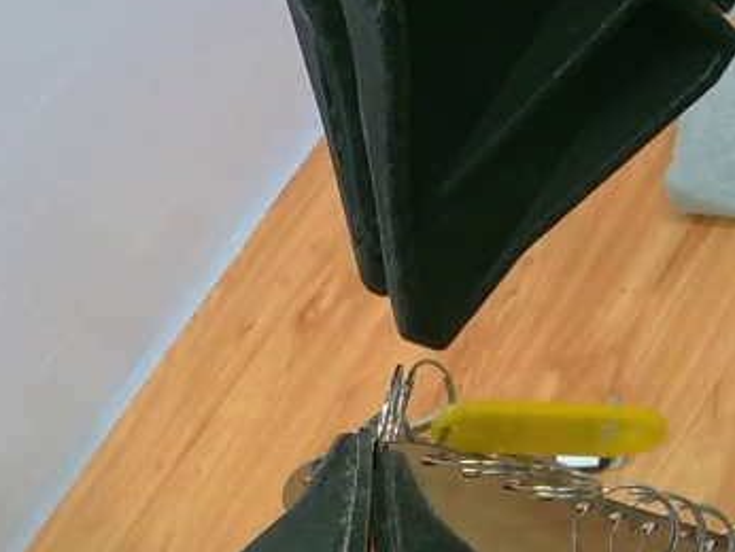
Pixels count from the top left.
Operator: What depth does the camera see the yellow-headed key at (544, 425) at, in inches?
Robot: About 6.5 in.
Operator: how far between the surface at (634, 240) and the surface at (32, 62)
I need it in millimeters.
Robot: About 515 mm.
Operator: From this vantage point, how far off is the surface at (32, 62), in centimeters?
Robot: About 72.2 cm.
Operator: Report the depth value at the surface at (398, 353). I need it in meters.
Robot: About 0.664 m.
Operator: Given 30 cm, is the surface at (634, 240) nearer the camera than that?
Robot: No.
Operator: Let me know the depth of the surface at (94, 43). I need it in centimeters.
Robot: About 75.5 cm.
